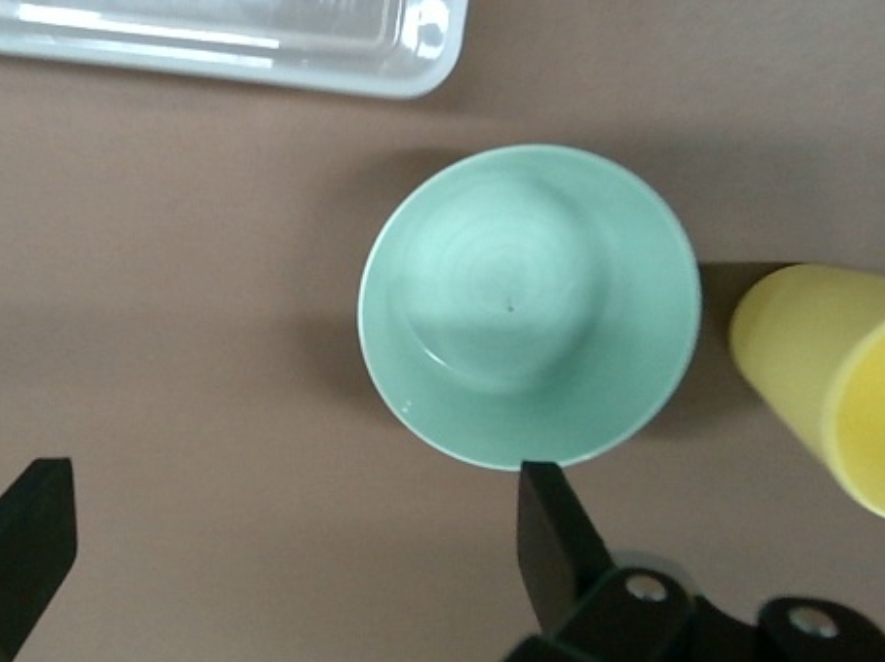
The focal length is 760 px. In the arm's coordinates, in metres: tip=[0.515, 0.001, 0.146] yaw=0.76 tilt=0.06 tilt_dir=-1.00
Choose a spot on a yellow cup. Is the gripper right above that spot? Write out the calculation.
Yellow cup: pixel (850, 353)
Spot straight below the gripper: (322, 318)
Gap right in the image ≈ 0.165 m
Gap up in the image ≈ 0.008 m (measured in the arm's xy plane; from this camera angle, the point appears below the landing spot)
Image right, in the arm's axes = (cos(yaw), sin(yaw)) = (cos(0.76), sin(0.76)) = (0.725, 0.689)
Image up, in the arm's axes = (-sin(yaw), cos(yaw)) = (-0.689, 0.725)
Move = gap right × image right + gap up × image up = 0.165 × (0.725, 0.689) + 0.008 × (-0.689, 0.725) = (0.114, 0.119) m
Goal = tip + move = (0.515, 0.001) + (0.114, 0.119) = (0.629, 0.120) m
Length of the move = √(0.114² + 0.119²) = 0.165 m
Lined up (within 0.02 m)? 0.165 ≥ 0.02, so no
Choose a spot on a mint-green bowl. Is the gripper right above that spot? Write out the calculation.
Mint-green bowl: pixel (529, 294)
Spot straight below the gripper: (322, 318)
Gap right in the image ≈ 0.084 m
Gap up in the image ≈ 0.008 m
Image right, in the arm's axes = (cos(yaw), sin(yaw)) = (cos(0.76), sin(0.76)) = (0.725, 0.689)
Image up, in the arm's axes = (-sin(yaw), cos(yaw)) = (-0.689, 0.725)
Move = gap right × image right + gap up × image up = 0.084 × (0.725, 0.689) + 0.008 × (-0.689, 0.725) = (0.055, 0.064) m
Goal = tip + move = (0.515, 0.001) + (0.055, 0.064) = (0.570, 0.065) m
Length of the move = √(0.055² + 0.064²) = 0.084 m
Lined up (within 0.02 m)? 0.084 ≥ 0.02, so no
